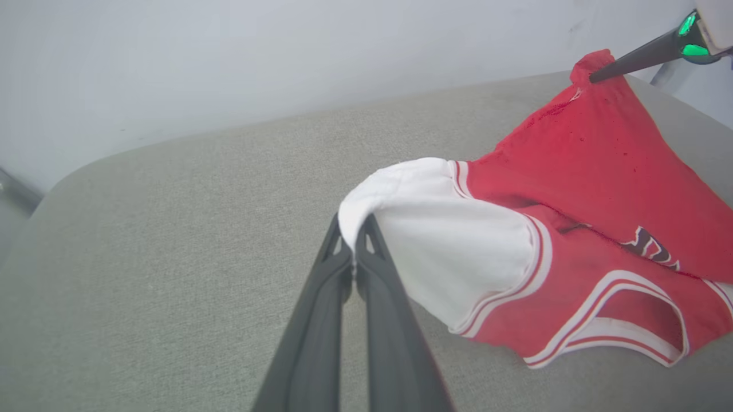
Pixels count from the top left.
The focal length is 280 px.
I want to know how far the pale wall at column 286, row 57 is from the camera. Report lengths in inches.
22.5
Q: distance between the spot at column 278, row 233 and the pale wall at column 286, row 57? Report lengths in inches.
16.9
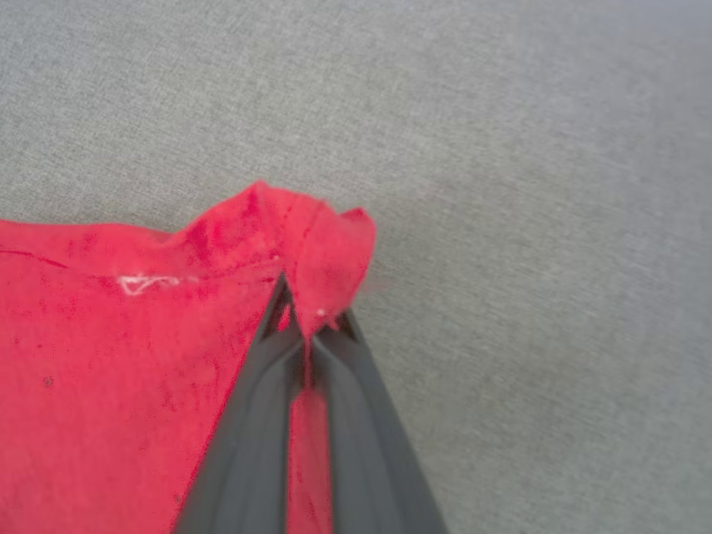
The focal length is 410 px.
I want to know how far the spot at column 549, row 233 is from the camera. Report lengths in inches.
8.2
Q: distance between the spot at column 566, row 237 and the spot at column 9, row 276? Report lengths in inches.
10.7
